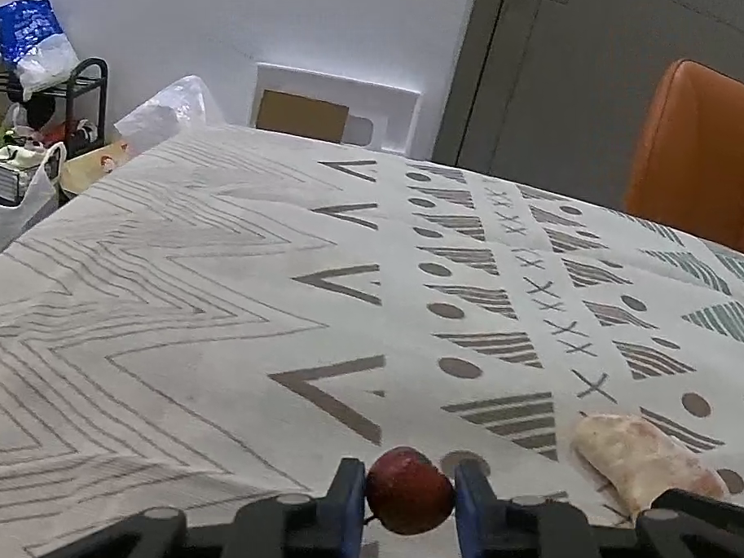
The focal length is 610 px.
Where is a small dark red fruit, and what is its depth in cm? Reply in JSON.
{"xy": [407, 493], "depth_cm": 13.3}
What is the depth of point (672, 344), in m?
0.317
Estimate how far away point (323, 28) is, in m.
1.485
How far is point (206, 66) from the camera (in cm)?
152.7
